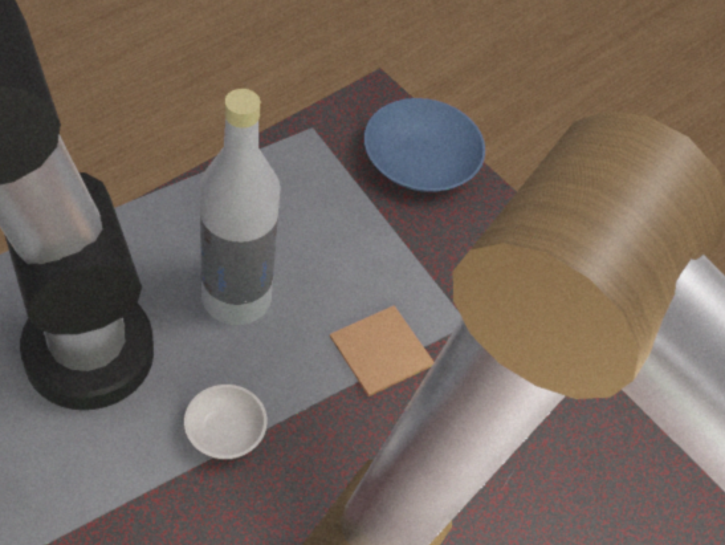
### How far does the bowl near (225, 422) lie from the point of view of this shot in inches?
41.9 inches.

### is point (432, 182) more distant from the lens than point (72, 127)
Answer yes or no.
No.

### What's the depth to the tile near (381, 350) in inches?
44.6 inches.

### Give me the depth of the bottle near (239, 219). [inches]
38.8 inches.

